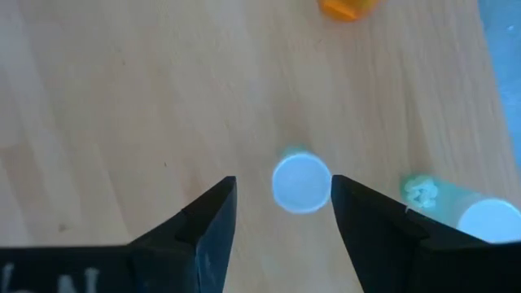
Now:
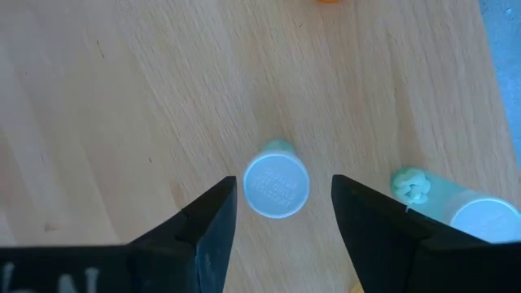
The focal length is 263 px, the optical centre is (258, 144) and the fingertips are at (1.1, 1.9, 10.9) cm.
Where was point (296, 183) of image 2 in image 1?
[318, 181]
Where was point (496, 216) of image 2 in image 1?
[500, 216]
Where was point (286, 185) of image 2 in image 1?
[310, 182]
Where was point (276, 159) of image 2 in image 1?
[301, 158]
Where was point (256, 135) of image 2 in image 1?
[277, 138]
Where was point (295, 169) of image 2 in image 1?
[320, 170]
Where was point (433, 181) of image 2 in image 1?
[441, 186]
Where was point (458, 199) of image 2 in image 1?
[464, 203]
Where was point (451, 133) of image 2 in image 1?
[457, 142]
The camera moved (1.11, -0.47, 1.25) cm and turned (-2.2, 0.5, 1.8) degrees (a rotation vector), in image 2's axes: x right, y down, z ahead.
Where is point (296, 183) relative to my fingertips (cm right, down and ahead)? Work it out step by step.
Match in image 1: (318, 181)
Lens distortion: small
Corrected for the turn = (318, 181) rotated by (2.2, -0.5, -1.8) degrees = (316, 169)
Shift in x = 316 - 296 = 20 px
Pixels from centre = 316 - 258 = 58 px
Depth = (focal length * move right - pixels from centre * move ahead) / shift = (263 * 1.11 - 58 * 1.25) / 20 = (291.93 - 72.5) / 20 = 219.43 / 20 = 11.0 cm
Right of the camera = (x - centre x) * depth / focal length = (296 - 258) * 11.0 / 263 = 1.6 cm
Down from the camera = (y - centre y) * depth / focal length = (183 - 144) * 11.0 / 263 = 1.6 cm
From the fingertips = (right, down, depth) - fingertips = (1.6, 1.6, 11.0) - (1.1, 1.9, 10.9) = (0.5, -0.3, 0.1) cm
If I closed now, would that point be between the fingertips? yes
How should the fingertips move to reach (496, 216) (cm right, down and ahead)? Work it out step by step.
Match in image 1: (500, 216)
Lens distortion: small
Corrected for the turn = (500, 216) rotated by (2.2, -0.5, -1.8) degrees = (496, 197)
Shift in y = 197 - 216 = -19 px
Pixels from centre = 197 - 144 = 53 px
Depth = (focal length * move down - pixels from centre * move ahead) / shift = (263 * (-0.47) - 53 * 1.25) / (-19) = (-123.61 - 66.25) / (-19) = -189.86 / (-19) = 10.0 cm
Right of the camera ≈ 9.2 cm
Down from the camera ≈ 2.8 cm
From the fingertips = (right, down, depth) - fingertips = (9.2, 2.8, 10.0) - (1.1, 1.9, 10.9) = (8.1, 0.9, -0.9) cm
If I closed now, would that point be between the fingertips? no
